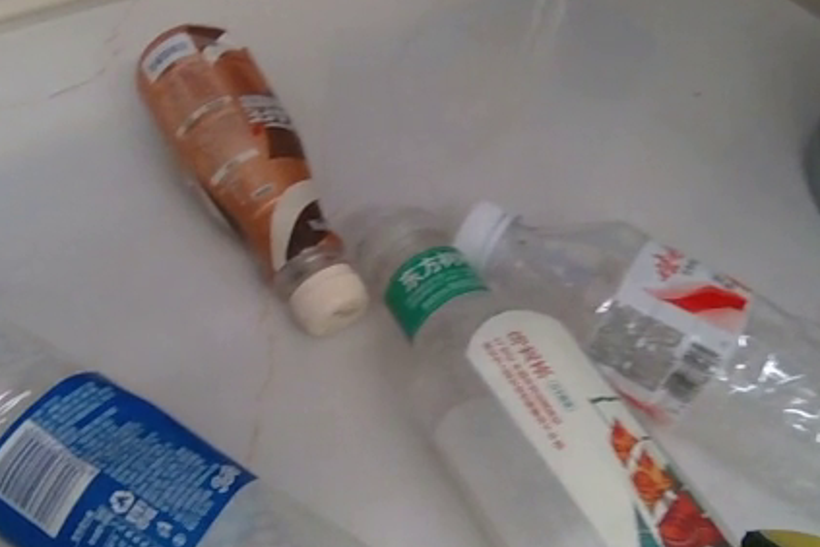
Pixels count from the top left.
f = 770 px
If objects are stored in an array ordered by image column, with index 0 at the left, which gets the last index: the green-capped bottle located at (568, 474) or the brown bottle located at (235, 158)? the green-capped bottle
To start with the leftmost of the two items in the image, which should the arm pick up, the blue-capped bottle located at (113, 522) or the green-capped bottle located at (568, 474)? the blue-capped bottle
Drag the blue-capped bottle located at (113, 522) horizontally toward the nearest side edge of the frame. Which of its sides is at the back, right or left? right
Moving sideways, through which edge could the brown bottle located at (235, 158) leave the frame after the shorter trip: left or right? left
